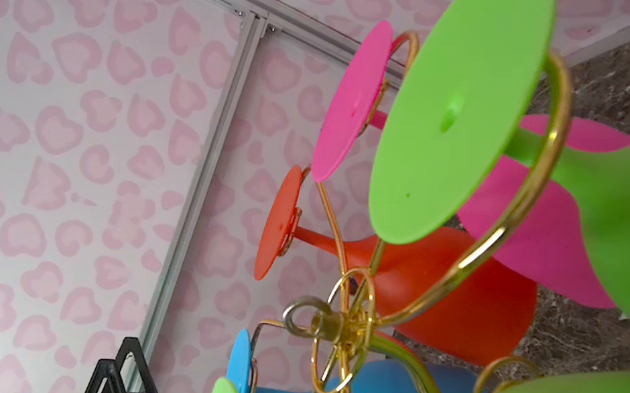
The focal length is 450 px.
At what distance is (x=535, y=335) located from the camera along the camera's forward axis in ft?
1.690

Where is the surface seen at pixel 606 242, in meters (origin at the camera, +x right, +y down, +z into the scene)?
(0.086, 0.014, 0.149)

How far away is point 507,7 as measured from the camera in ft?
0.405

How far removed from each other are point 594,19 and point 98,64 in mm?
687

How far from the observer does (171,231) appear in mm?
736

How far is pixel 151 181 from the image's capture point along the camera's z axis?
733 mm

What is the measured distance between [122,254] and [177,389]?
0.779ft

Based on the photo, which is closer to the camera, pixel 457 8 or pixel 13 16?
pixel 457 8

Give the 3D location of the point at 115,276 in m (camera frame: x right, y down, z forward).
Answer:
(-0.333, 0.126, 0.701)

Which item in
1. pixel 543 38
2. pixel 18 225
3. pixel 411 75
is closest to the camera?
pixel 543 38

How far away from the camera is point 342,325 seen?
195 mm

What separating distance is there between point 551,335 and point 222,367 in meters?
0.497

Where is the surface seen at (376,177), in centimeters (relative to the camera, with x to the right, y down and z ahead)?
(2.0, -0.5, 16.0)

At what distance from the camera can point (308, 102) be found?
0.831m

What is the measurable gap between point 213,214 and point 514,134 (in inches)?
27.21

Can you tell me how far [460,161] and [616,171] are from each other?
0.059 m

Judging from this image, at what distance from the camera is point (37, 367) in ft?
2.131

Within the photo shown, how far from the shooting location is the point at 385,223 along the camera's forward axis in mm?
140

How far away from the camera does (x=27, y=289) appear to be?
25.87 inches

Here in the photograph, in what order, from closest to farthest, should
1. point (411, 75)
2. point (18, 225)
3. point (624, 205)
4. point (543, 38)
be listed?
1. point (543, 38)
2. point (624, 205)
3. point (411, 75)
4. point (18, 225)

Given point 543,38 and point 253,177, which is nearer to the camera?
point 543,38

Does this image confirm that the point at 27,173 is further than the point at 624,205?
Yes

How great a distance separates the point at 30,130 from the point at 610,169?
76.4cm
